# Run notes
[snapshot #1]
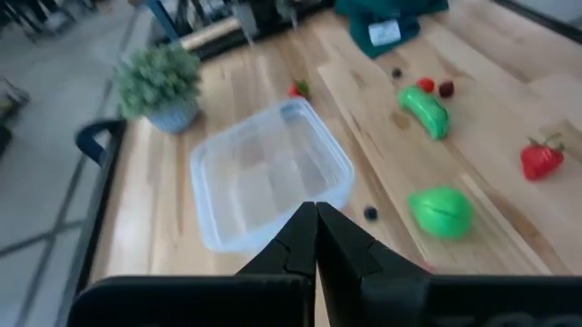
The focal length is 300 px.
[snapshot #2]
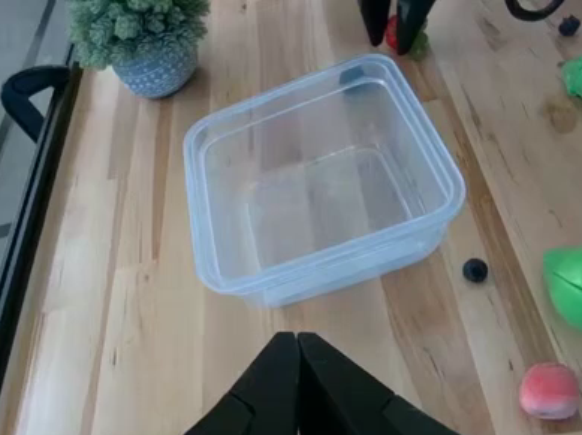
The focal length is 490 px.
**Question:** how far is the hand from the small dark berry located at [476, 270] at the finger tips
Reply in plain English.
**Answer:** It measures 23.6 centimetres.

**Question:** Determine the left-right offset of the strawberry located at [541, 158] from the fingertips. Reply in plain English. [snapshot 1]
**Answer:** Approximately 22.8 centimetres right.

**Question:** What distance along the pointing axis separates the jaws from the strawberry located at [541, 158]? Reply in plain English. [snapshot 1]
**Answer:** Looks like 17.1 centimetres.

